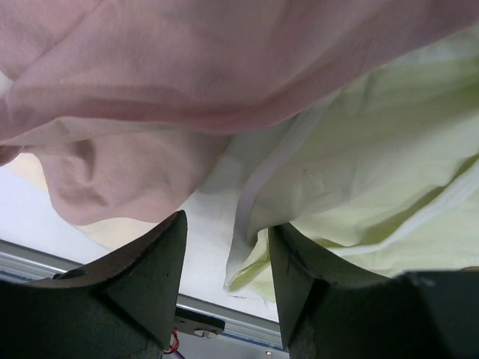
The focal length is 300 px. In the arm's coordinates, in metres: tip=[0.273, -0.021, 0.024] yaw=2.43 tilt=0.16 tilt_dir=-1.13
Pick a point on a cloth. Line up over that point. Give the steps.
Cloth: pixel (391, 151)
Where the gripper would land: (233, 194)
Error right in the picture ~ 0.061 m
Error up in the picture ~ 0.051 m
Picture right, in the arm's axes = (cos(yaw), sin(yaw)) = (cos(2.43), sin(2.43)) = (-0.757, 0.653)
Picture up, in the arm's axes = (-sin(yaw), cos(yaw)) = (-0.653, -0.757)
Move = error right * picture right + error up * picture up = 0.061 * (-0.757, 0.653) + 0.051 * (-0.653, -0.757) = (-0.079, 0.001) m
Target = tip + move = (0.273, -0.021) + (-0.079, 0.001) = (0.194, -0.020) m
Length of the move = sqrt((-0.079)**2 + 0.001**2) = 0.079 m
Lined up before the move (within 0.02 m)? 0.079 >= 0.02, so no
